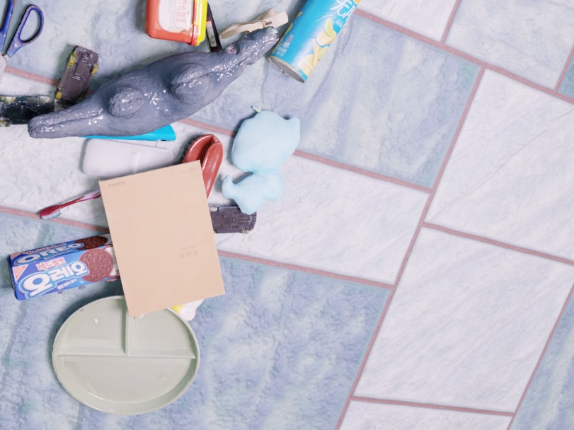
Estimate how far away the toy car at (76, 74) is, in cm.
90.0
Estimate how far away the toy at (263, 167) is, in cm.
102.7
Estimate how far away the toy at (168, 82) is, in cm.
89.2
